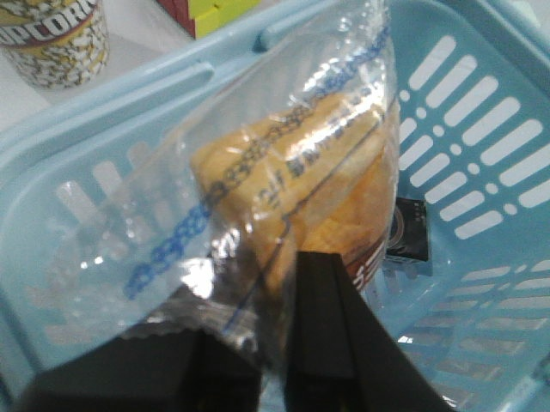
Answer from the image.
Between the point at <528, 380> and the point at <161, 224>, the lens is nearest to the point at <161, 224>.
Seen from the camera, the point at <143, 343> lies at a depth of 75mm.
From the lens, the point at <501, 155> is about 288mm away.
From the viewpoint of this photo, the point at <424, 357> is 263mm away.
